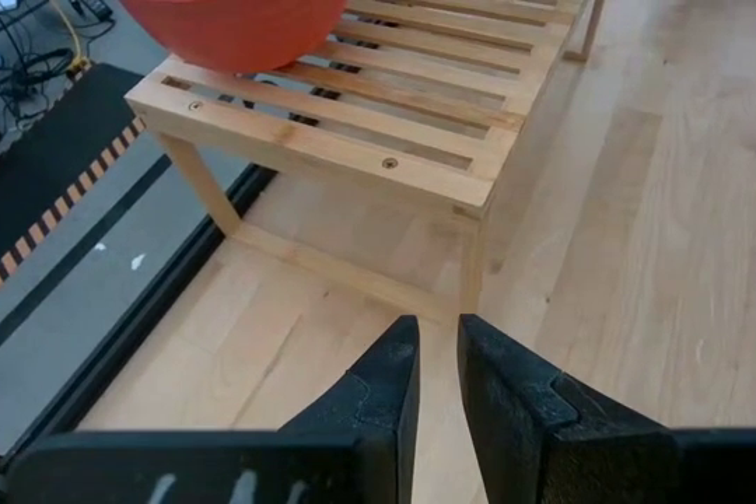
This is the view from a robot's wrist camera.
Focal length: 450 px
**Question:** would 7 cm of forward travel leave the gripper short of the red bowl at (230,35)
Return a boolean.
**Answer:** True

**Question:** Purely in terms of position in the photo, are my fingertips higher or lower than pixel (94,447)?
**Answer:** Higher.

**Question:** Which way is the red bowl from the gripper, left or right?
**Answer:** Left.

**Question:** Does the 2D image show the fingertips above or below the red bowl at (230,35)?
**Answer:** Below.

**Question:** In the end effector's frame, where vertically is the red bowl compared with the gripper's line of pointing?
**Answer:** Up 8.3 cm.

